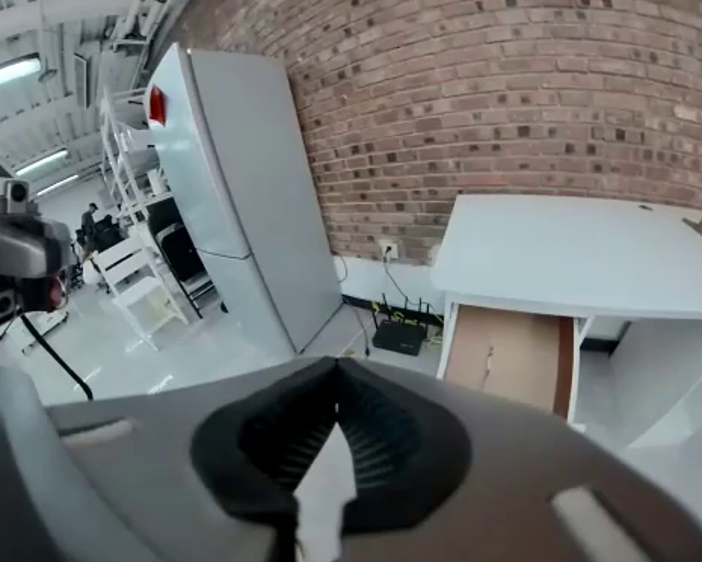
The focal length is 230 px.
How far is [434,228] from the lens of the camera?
103.7cm

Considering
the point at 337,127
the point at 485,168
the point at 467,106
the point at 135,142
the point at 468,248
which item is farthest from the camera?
the point at 135,142

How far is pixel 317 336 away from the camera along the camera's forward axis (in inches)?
55.95

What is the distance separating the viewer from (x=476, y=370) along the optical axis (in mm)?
542

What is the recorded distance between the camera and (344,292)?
156.5 cm

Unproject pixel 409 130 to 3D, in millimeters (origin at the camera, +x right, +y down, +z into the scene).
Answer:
(260, -628, 821)

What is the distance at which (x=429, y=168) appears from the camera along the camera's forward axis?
0.88 metres

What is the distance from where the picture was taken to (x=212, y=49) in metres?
0.94

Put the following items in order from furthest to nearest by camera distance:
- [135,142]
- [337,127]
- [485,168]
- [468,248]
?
[135,142] > [337,127] > [485,168] > [468,248]

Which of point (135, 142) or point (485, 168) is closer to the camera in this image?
point (485, 168)

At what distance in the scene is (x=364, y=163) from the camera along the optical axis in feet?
3.33

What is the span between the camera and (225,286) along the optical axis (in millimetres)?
1169

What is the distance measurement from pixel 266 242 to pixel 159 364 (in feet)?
4.43

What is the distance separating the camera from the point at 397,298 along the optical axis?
134.9cm

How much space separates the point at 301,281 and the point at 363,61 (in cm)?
112.0

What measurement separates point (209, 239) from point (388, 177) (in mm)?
921

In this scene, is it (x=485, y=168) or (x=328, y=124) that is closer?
(x=485, y=168)

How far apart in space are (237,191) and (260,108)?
401 mm

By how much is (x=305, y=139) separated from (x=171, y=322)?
193.7 centimetres

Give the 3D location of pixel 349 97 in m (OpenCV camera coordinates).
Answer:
(0.003, -0.839, 0.841)

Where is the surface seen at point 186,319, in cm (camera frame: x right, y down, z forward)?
(-139.5, 37.2, 168.9)

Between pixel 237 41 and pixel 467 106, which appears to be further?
pixel 237 41

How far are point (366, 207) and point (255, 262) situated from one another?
62.8 centimetres
